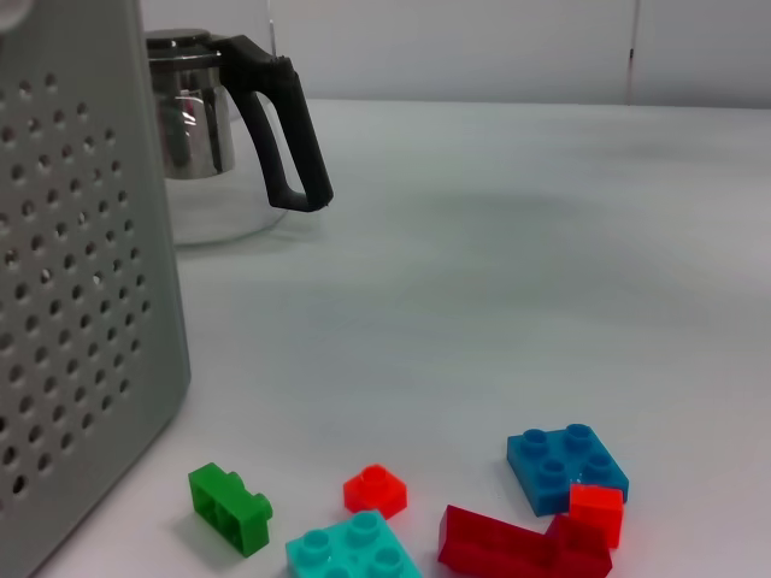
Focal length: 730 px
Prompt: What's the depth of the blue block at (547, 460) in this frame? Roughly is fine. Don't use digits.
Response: Twenty-five centimetres

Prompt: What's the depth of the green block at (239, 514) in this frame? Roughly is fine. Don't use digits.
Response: Twenty-three centimetres

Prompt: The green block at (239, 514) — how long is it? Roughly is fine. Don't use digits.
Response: Three centimetres

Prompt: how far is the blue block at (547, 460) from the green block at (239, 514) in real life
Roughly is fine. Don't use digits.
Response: Ten centimetres

